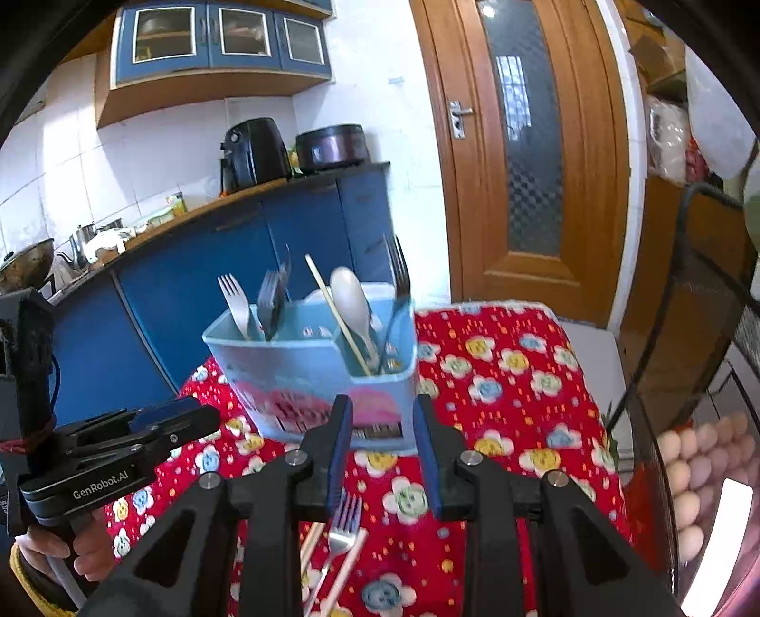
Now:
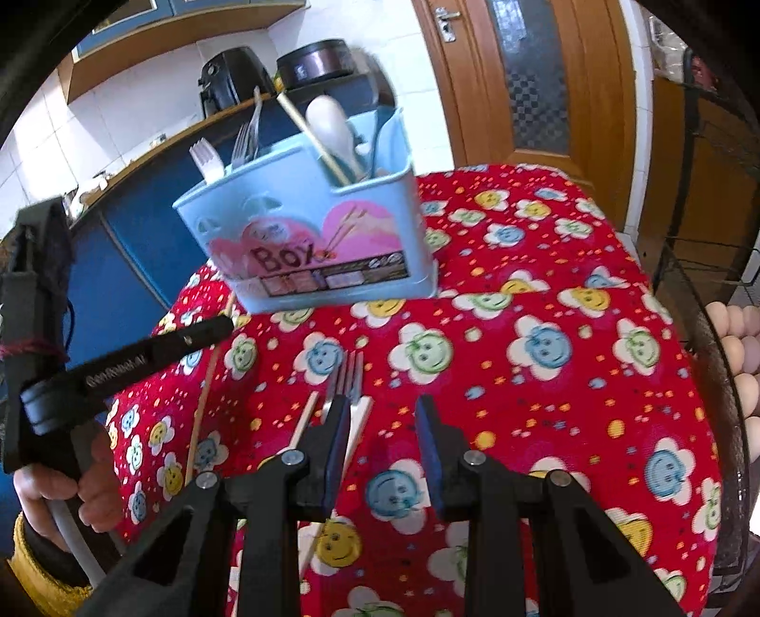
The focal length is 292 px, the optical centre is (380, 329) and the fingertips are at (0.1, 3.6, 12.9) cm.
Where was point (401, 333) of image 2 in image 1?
[393, 484]
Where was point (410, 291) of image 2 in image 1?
[402, 448]
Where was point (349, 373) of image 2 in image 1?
[351, 510]
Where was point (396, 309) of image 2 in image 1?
[391, 464]
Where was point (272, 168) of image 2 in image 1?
[303, 353]
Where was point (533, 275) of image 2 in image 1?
[503, 433]
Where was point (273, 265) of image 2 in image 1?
[292, 413]
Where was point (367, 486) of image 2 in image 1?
[363, 589]
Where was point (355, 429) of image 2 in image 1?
[355, 552]
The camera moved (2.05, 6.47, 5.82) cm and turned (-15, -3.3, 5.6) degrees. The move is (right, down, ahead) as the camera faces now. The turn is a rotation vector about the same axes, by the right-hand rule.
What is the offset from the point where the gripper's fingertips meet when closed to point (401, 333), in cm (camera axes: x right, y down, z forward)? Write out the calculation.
In image 1: (393, 484)
Lens distortion: too large to triangulate
Depth by eye: about 18.9 cm
Right of the camera = (x - centre x) * depth / focal length = (401 - 380) * 18.9 / 292 = 1.4 cm
Down from the camera = (y - centre y) * depth / focal length = (333 - 329) * 18.9 / 292 = 0.3 cm
From the fingertips = (right, down, depth) - fingertips = (1.4, 0.3, 18.9) - (0.1, 3.6, 12.9) = (1.3, -3.3, 6.0) cm
Would closing now pinch that exact spot? no
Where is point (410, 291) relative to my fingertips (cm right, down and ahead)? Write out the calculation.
In image 1: (402, 448)
Lens distortion: too large to triangulate
Depth by eye: about 21.6 cm
Right of the camera = (x - centre x) * depth / focal length = (410 - 380) * 21.6 / 292 = 2.2 cm
Down from the camera = (y - centre y) * depth / focal length = (291 - 329) * 21.6 / 292 = -2.8 cm
From the fingertips = (right, down, depth) - fingertips = (2.2, -2.8, 21.6) - (0.1, 3.6, 12.9) = (2.1, -6.4, 8.7) cm
Would closing now pinch that exact spot? no
